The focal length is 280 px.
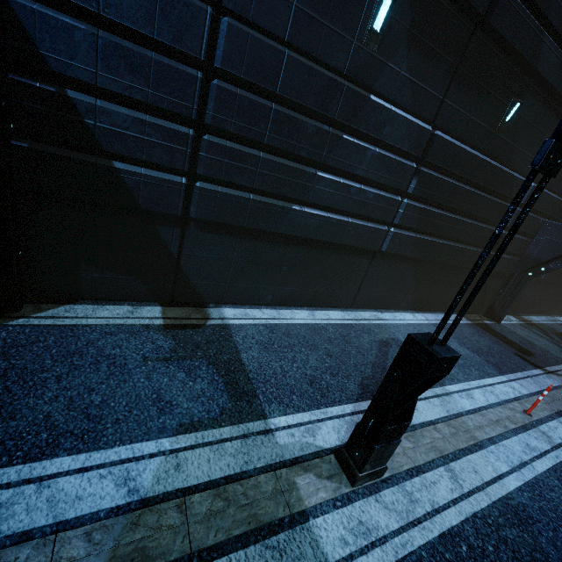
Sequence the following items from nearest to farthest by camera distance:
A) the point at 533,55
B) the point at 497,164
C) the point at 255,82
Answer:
1. the point at 255,82
2. the point at 533,55
3. the point at 497,164

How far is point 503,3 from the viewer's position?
6.71m

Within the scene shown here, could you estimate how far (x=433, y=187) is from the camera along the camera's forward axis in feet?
28.2

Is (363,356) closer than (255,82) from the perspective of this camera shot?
No

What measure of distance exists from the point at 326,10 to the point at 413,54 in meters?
2.49

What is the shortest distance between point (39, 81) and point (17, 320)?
4.08m

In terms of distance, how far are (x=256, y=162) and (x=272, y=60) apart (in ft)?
6.06

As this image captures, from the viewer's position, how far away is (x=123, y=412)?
166 inches

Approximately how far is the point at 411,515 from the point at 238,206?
20.7 ft

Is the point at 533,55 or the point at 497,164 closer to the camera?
the point at 533,55

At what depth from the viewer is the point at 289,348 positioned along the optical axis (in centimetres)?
687

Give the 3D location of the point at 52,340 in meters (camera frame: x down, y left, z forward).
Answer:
(1.06, 4.10, 5.03)

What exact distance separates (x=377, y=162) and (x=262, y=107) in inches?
132

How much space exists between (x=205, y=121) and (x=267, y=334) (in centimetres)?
489

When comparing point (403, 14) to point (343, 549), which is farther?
point (403, 14)

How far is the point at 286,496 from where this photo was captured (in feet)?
12.4

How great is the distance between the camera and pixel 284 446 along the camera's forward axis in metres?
4.47

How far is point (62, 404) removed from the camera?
13.3 feet

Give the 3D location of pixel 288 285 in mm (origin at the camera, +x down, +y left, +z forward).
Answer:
(144, -223, 8398)

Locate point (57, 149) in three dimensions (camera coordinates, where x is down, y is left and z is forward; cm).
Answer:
(-223, 379, 477)

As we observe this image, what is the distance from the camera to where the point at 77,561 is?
8.93 ft

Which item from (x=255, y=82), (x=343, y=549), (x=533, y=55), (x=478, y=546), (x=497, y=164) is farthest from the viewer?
(x=497, y=164)

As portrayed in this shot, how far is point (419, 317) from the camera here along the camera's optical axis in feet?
37.0
